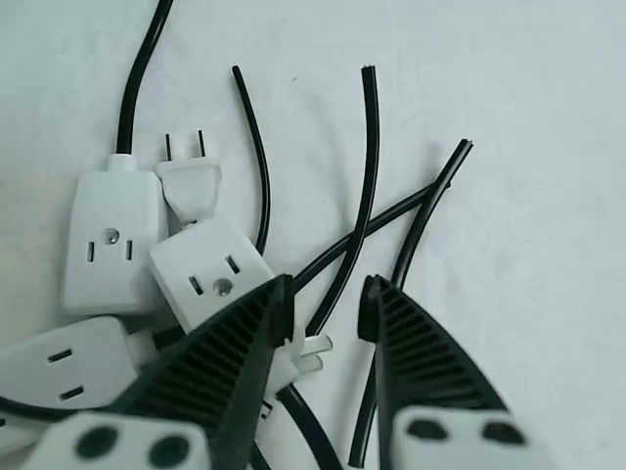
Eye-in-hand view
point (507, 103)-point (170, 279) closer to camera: point (170, 279)
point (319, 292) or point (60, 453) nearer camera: point (60, 453)
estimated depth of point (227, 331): 4.2 inches
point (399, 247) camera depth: 7.1 inches
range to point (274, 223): 7.0 inches
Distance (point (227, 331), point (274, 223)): 3.0 inches
